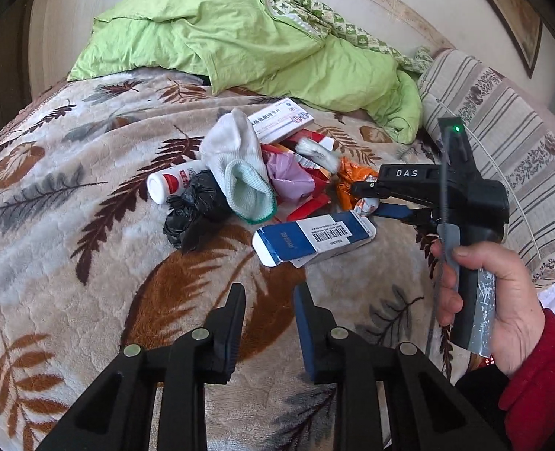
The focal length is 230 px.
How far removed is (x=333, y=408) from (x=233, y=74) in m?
0.568

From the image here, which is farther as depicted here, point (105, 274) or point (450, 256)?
point (450, 256)

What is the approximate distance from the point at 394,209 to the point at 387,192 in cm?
5.9

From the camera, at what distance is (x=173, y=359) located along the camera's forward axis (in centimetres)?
5.8

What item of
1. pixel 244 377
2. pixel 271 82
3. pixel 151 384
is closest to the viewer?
pixel 151 384

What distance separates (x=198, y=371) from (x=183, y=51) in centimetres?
55.9

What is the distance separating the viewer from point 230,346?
7.1 cm

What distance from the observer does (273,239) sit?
0.541ft

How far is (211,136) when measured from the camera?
181 mm

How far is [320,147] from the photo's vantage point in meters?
0.245

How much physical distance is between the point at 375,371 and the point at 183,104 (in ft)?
1.394

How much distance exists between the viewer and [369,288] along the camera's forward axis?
20.0 centimetres

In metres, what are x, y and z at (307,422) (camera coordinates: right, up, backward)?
(0.021, -0.132, -0.110)

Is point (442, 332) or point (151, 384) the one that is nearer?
point (151, 384)

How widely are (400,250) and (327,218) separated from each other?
0.408 ft

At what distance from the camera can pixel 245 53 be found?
40.4 cm

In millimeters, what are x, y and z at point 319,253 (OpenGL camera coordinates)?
(32, -21, -172)

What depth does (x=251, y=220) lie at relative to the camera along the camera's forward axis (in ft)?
0.604

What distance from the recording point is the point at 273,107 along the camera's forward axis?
0.266 m

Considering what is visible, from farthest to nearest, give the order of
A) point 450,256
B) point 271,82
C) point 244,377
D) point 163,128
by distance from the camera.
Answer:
point 271,82 > point 163,128 > point 450,256 > point 244,377

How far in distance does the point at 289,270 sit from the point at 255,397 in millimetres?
107

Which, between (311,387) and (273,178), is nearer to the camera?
(311,387)

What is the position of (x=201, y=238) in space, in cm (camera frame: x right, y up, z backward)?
(-6.2, -1.1, -18.1)
